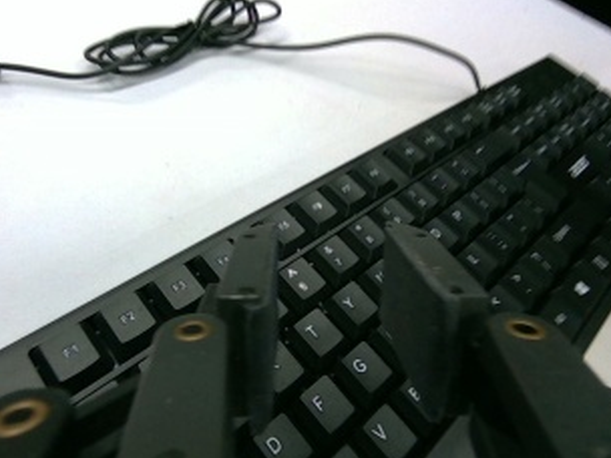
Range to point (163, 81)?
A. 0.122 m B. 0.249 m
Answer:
B
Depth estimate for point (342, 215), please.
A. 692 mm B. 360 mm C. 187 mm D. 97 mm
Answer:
C
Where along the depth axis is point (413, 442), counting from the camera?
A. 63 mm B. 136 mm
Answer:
B
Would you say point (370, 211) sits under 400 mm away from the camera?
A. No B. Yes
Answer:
B
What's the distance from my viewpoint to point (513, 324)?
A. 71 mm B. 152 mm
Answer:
A
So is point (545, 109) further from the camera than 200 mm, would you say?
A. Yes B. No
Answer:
A
